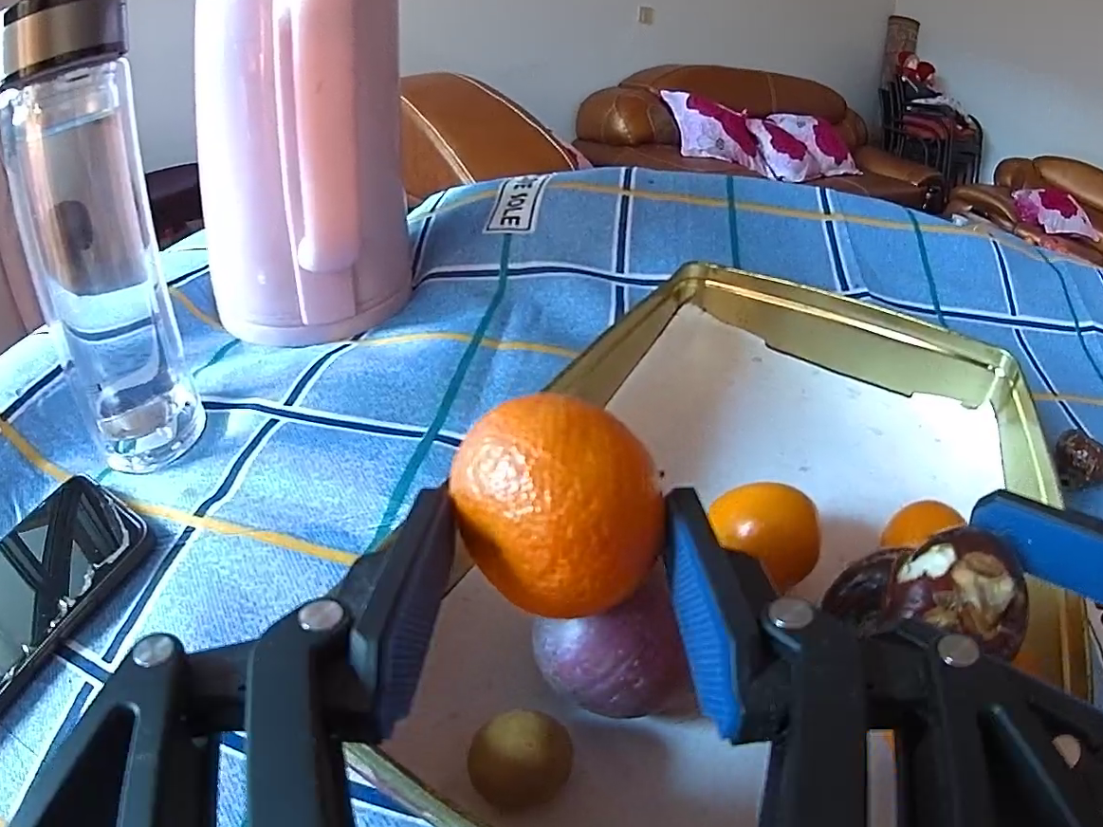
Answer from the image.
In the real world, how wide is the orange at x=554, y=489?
3.9 cm

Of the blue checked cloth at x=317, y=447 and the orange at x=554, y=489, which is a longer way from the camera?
the blue checked cloth

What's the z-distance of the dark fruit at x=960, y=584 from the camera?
9.1 cm

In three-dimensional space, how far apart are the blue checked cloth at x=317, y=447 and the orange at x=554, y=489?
17.3 cm

